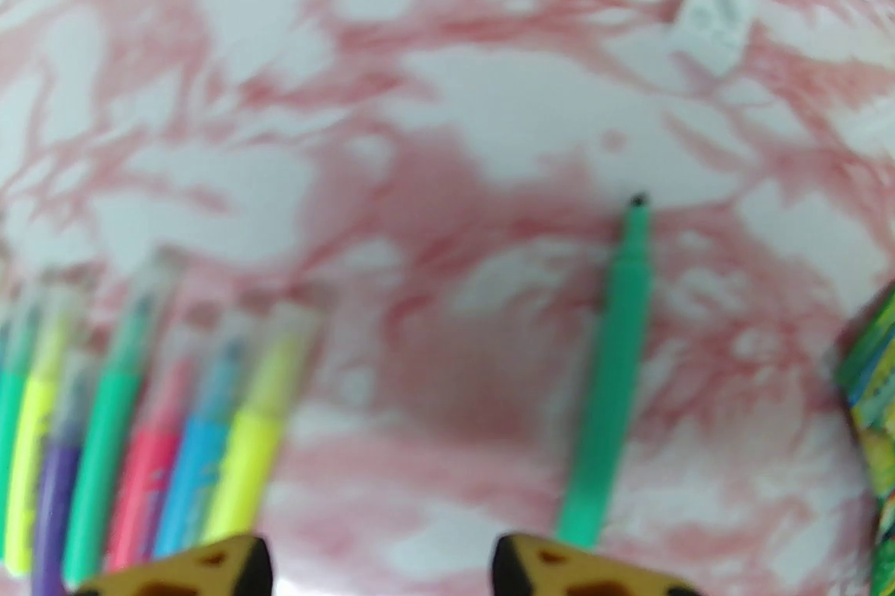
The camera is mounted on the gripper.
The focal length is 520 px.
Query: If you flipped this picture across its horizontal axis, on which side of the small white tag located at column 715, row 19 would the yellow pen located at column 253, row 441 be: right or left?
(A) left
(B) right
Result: A
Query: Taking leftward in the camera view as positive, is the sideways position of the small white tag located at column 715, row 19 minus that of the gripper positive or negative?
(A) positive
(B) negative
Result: B
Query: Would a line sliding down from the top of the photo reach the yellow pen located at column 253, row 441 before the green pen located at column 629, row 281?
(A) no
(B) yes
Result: A
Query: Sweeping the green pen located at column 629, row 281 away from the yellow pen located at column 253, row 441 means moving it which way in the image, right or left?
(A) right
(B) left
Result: A
